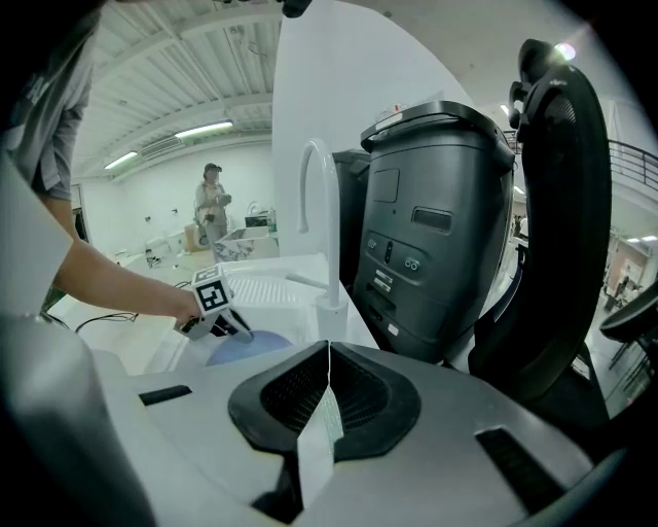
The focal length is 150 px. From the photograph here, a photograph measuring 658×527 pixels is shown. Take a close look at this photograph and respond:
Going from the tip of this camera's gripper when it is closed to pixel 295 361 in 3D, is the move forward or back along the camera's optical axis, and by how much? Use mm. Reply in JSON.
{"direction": "back", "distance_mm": 29}

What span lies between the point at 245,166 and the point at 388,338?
4.26 metres

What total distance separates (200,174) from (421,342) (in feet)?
15.87

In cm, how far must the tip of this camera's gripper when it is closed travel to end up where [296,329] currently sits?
41.3

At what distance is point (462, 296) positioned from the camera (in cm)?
39.5

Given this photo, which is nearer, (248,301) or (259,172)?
(248,301)

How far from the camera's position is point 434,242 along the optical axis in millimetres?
407

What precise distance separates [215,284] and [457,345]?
85.9 cm

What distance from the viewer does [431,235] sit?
0.41m

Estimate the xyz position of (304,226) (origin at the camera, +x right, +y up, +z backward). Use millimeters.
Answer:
(-62, 90, -366)

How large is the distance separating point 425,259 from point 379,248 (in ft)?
0.71

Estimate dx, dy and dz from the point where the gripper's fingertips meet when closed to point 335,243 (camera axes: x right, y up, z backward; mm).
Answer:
(14, 79, -85)

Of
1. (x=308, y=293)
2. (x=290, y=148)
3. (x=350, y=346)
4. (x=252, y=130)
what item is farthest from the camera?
(x=252, y=130)

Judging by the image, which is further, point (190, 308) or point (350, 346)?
point (190, 308)

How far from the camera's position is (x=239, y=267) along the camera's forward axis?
1.951 feet

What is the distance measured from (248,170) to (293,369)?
14.019 feet

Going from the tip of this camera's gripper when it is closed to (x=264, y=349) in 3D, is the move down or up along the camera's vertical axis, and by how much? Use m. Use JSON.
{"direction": "down", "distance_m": 0.152}

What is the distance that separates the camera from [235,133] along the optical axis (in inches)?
102.38

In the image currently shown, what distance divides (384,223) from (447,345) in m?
0.54

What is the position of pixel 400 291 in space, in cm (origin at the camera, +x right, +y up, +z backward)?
(26.3, -10.4, -55.0)

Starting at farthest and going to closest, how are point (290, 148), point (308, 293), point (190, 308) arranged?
1. point (290, 148)
2. point (308, 293)
3. point (190, 308)

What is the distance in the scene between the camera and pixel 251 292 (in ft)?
1.66

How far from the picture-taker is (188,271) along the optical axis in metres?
2.13

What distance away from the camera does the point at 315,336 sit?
31.6cm

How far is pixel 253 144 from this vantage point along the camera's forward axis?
2.91 m

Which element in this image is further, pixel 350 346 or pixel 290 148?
pixel 290 148

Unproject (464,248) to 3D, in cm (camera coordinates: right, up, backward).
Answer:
(36.4, 4.2, -34.5)
